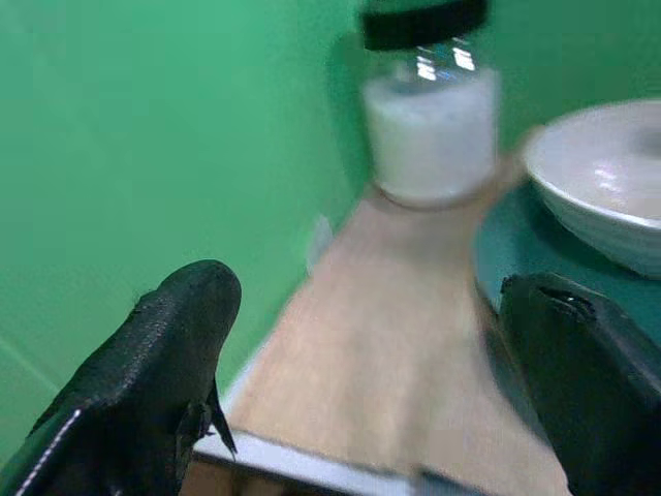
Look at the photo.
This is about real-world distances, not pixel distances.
Give an estimate of the distance between the point at [391, 225] and the point at [62, 345]. A rough figure will do.
That's roughly 9 inches.

Compute the depth of the point at [325, 190] in camera coordinates. A rough figure will do.
Maybe 13 inches.

Along the viewing direction, how far away is the point at [401, 191]? A rough figure will do.
14 inches or so.

Estimate how far from the lens the point at [62, 345] is. A rough figure will do.
About 7 inches from the camera.

what depth is the point at [578, 166] at
A rough figure will do.
Around 11 inches.

